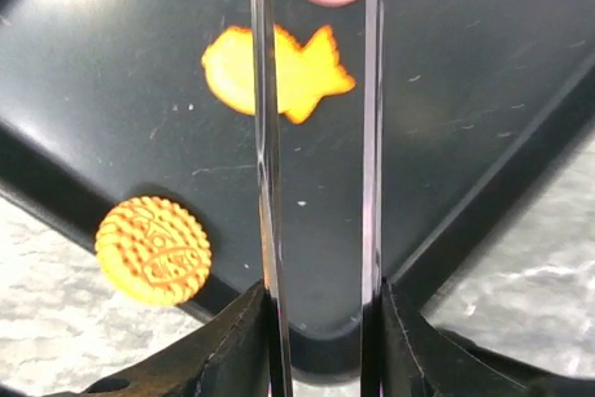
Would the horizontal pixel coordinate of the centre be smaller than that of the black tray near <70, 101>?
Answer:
no
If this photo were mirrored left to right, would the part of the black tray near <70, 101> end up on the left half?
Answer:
no
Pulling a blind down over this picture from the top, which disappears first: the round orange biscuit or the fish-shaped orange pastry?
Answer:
the fish-shaped orange pastry
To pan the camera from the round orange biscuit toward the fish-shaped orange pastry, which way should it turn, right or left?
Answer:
right
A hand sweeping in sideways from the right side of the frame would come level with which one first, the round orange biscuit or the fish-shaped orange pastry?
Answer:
the fish-shaped orange pastry
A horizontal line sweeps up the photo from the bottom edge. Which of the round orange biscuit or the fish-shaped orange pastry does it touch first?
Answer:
the round orange biscuit
